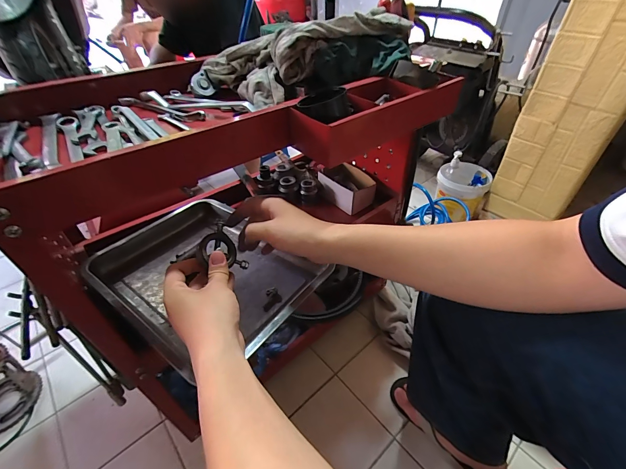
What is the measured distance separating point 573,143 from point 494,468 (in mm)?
903

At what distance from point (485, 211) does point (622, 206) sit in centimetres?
108.8

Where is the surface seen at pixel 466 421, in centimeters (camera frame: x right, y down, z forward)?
(27.2, 33.3, 54.2)

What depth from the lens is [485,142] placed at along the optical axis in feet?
4.337

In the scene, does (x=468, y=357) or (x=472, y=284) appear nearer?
(x=472, y=284)

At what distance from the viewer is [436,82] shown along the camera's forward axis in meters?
0.456

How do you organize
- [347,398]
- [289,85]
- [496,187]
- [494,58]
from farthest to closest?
1. [496,187]
2. [494,58]
3. [347,398]
4. [289,85]

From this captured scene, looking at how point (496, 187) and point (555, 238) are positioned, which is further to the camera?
point (496, 187)

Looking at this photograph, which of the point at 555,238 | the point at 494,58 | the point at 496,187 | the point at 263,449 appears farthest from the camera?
the point at 496,187

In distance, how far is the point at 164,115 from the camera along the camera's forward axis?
1.615 feet

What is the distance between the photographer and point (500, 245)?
0.328 metres

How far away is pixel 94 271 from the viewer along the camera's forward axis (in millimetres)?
550

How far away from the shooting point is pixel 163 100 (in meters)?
0.524

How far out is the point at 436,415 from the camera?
623 mm

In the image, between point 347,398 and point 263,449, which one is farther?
point 347,398

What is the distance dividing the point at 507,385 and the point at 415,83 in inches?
16.50

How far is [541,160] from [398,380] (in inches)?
33.23

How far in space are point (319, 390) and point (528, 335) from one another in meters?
0.594

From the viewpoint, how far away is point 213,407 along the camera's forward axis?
23.0 centimetres

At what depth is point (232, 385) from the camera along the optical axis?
0.246m

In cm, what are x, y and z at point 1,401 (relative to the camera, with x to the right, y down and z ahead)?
(-76.0, 40.8, 74.4)

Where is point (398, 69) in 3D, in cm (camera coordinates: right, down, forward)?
(12.9, -24.9, 46.0)

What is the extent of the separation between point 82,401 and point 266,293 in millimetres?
639
